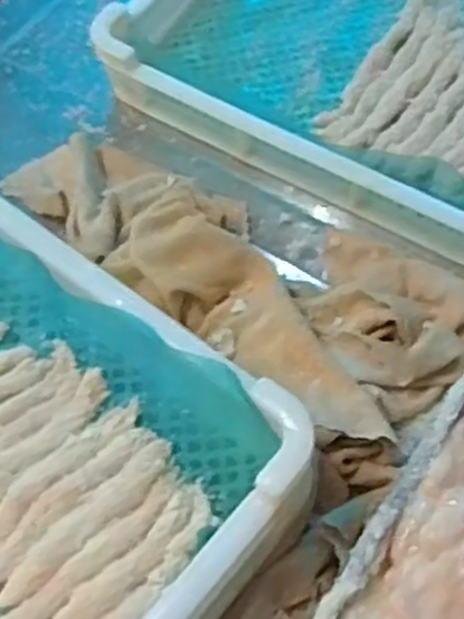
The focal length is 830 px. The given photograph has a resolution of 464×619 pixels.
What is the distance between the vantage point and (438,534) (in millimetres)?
426

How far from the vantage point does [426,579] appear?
41.7 cm

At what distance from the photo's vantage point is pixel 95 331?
50.0 centimetres

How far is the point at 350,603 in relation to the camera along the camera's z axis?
16.41 inches

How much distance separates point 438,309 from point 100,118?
1.087 feet

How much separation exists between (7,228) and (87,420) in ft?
0.431

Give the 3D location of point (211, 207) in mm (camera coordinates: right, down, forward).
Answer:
(-14, -73, 614)

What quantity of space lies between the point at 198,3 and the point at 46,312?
1.171ft

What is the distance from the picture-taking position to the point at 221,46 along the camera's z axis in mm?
725

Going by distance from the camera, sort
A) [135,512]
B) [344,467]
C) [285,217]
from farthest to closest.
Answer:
[285,217]
[344,467]
[135,512]

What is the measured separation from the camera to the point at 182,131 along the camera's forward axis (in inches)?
27.18

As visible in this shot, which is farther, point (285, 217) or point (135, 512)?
point (285, 217)

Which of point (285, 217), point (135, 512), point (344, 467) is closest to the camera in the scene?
point (135, 512)

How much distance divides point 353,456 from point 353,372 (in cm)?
5.4

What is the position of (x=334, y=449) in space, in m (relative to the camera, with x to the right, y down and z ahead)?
(0.063, 0.085, 0.500)

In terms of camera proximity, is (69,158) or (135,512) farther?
(69,158)

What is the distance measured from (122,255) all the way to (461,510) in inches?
11.21

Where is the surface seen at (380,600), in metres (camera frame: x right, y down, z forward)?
(0.078, 0.153, 0.425)

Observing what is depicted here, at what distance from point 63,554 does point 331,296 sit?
0.247 metres

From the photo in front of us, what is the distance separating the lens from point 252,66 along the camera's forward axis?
712 millimetres

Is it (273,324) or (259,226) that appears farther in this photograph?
(259,226)

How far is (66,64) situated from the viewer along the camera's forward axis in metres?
0.755

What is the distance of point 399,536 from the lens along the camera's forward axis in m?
0.434
